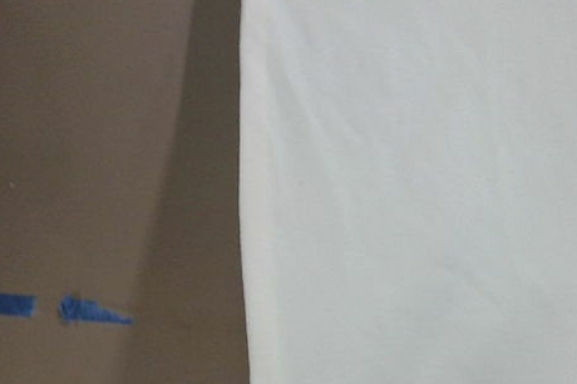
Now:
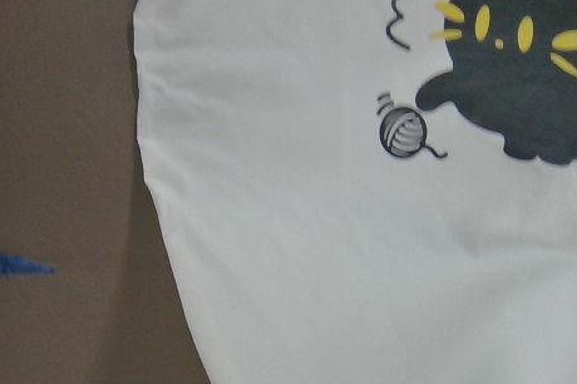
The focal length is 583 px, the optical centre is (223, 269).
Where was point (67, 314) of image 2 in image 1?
[137, 374]
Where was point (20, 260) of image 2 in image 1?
[92, 306]
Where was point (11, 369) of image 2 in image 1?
out of view
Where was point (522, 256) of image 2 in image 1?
out of view
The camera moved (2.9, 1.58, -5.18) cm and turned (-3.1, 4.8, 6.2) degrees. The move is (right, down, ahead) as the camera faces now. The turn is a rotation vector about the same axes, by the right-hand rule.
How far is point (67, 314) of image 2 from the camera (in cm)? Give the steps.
Match in image 1: (137, 374)
Lens distortion: small
Without the rotation = (137, 374) rotated by (3.1, -4.8, -6.2) degrees = (98, 354)
Parallax in y = 354 - 314 = 40 px
Pixels from centre = 354 - 269 = 85 px
Depth = (focal length × move down - pixels from centre × move ahead) / parallax = (583 × 1.58 - 85 × (-5.18)) / 40 = (921.14 - (-440.3)) / 40 = 1361.44 / 40 = 34.0 cm
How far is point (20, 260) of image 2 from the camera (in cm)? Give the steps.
Match in image 1: (92, 306)
Lens distortion: small
Without the rotation = (92, 306) rotated by (3.1, -4.8, -6.2) degrees = (43, 292)
Parallax in y = 292 - 260 = 32 px
Pixels from centre = 292 - 269 = 23 px
Depth = (focal length × move down - pixels from centre × move ahead) / parallax = (583 × 1.58 - 23 × (-5.18)) / 32 = (921.14 - (-119.14)) / 32 = 1040.28 / 32 = 32.5 cm
